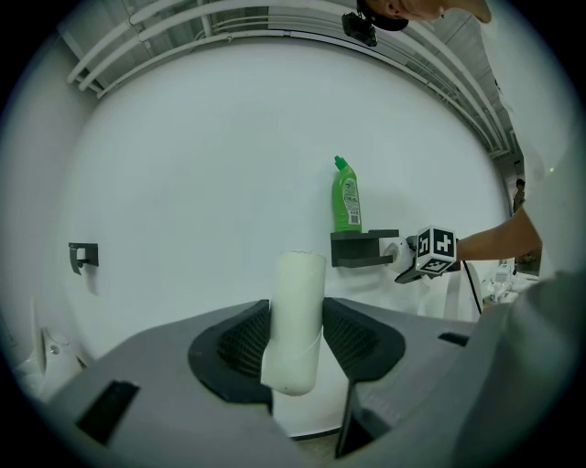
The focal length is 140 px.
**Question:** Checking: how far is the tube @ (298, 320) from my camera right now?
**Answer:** From where the picture was taken, the tube @ (298, 320) is about 3.4 in away.

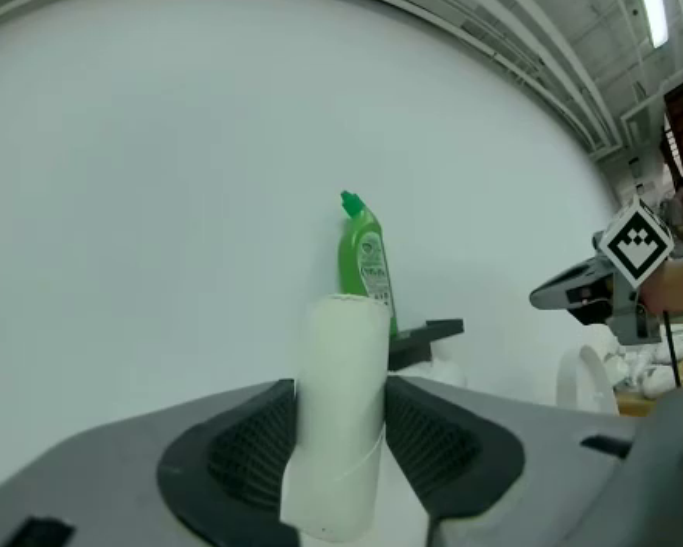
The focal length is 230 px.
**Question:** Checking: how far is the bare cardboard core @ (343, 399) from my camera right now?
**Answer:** From where the picture was taken, the bare cardboard core @ (343, 399) is about 4.1 in away.

